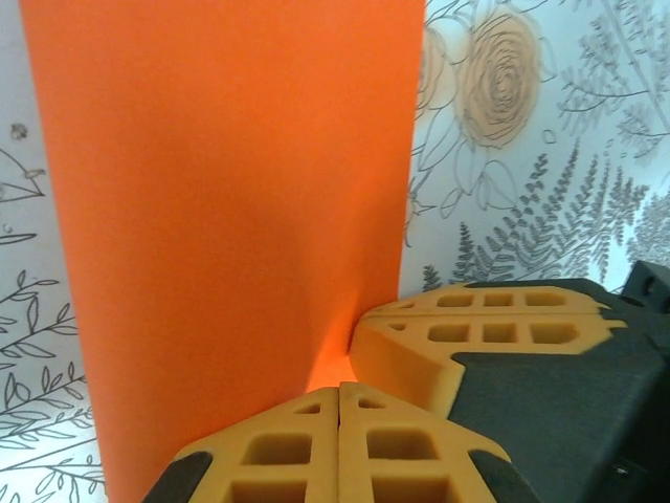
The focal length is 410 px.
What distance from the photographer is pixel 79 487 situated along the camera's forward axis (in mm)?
92

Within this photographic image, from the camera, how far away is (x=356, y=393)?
85 mm

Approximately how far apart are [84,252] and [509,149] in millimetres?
128

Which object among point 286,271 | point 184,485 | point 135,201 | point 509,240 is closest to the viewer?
point 184,485

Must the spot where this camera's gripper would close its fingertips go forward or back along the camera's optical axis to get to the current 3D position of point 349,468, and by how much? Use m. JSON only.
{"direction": "back", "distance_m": 0.035}

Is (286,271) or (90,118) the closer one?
(90,118)

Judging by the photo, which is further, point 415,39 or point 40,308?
point 415,39

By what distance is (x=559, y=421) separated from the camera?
83mm

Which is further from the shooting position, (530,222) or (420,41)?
(530,222)

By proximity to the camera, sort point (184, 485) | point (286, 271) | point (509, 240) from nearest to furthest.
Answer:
point (184, 485) < point (286, 271) < point (509, 240)

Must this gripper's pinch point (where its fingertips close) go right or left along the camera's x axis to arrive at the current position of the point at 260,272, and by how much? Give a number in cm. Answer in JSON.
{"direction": "left", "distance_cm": 1.8}

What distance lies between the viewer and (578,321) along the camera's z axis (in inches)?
3.87

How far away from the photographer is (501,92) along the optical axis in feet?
0.42

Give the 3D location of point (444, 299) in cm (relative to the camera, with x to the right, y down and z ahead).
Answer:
(3.4, 1.4, 12.4)

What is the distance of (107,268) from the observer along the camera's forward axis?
0.256ft

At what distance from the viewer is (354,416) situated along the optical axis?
7.5 cm

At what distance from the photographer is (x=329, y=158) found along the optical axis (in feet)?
0.32

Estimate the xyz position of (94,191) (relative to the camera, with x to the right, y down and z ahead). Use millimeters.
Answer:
(-42, -11, 73)

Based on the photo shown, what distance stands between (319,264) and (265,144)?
34 millimetres

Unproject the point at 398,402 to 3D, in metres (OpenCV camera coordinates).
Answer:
(0.013, 0.029, 0.080)

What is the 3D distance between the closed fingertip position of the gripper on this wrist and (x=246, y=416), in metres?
0.03

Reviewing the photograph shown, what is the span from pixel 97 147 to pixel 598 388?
0.10m

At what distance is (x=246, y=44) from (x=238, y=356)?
6.8 centimetres

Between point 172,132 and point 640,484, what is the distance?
12.1 cm

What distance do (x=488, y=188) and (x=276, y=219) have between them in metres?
0.08

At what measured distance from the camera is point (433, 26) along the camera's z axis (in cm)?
10.7

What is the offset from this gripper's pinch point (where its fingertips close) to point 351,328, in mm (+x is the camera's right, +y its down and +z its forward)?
(4, -12, 27)
